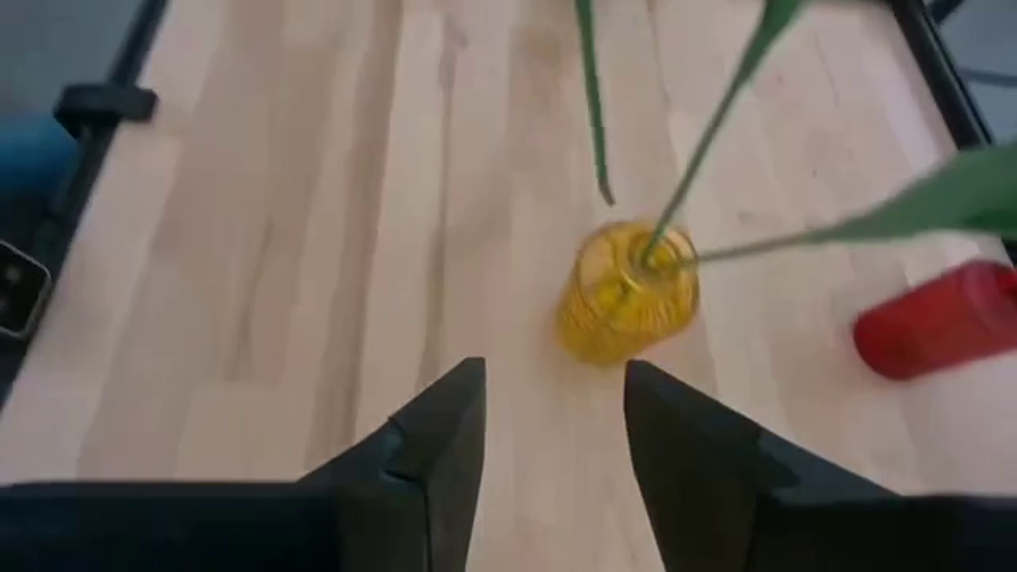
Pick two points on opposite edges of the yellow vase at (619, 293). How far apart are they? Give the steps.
Physical size ≈ 7.2 cm
Edges: (564, 293), (696, 293)
Apparent size = 696 − 564 = 132 px
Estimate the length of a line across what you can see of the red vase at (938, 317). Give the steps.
Physical size ≈ 5.7 cm
Edges: (928, 282), (952, 366)
Apparent size = √((952 − 928)² + (366 − 282)²) = 87 px
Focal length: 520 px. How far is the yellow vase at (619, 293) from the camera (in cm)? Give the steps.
Depth = focal length × physical size / apparent size = 520 × 7.2 / 132 = 28.4 cm
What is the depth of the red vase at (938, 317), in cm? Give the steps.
Depth = focal length × physical size / apparent size = 520 × 5.7 / 87 = 34.1 cm
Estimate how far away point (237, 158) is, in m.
0.363
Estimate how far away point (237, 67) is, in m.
0.396
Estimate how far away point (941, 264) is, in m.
0.430
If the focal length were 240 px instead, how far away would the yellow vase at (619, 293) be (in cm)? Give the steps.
Depth = focal length × physical size / apparent size = 240 × 7.2 / 132 = 13.1 cm
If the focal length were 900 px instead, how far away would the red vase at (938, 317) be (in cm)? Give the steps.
Depth = focal length × physical size / apparent size = 900 × 5.7 / 87 = 59.0 cm
